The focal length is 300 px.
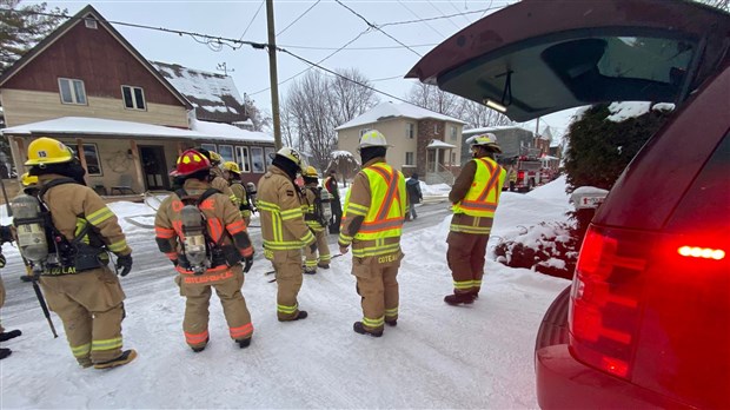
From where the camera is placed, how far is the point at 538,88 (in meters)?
2.50

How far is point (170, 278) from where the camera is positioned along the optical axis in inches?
186

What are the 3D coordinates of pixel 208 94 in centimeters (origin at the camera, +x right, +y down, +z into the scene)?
(-1217, -859, 2317)

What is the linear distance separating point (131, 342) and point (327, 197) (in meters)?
2.89

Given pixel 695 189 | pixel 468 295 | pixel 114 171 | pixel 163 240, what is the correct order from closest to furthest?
pixel 695 189 < pixel 163 240 < pixel 468 295 < pixel 114 171

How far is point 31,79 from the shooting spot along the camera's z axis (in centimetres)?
1322

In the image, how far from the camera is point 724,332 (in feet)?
2.52

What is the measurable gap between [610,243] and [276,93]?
954cm

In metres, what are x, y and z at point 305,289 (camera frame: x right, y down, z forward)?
(-0.81, 1.15, 4.07)

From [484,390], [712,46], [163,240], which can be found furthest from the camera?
[163,240]

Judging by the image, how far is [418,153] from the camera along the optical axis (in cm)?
2759

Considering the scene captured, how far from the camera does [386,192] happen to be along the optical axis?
2682 millimetres

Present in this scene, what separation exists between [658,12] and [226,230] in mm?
2914

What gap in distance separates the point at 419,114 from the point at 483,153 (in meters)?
25.4

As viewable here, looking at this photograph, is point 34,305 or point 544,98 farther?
point 34,305

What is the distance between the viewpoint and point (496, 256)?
4.57 m

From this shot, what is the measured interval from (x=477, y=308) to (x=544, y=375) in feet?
7.91

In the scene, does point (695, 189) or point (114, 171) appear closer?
point (695, 189)

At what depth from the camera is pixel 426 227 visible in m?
8.15

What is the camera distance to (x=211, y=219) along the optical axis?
8.27ft

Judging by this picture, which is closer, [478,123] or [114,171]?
[114,171]

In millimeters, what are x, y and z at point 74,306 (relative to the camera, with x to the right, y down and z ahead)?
(-2368, 831, 2424)

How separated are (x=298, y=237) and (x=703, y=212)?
9.21 ft
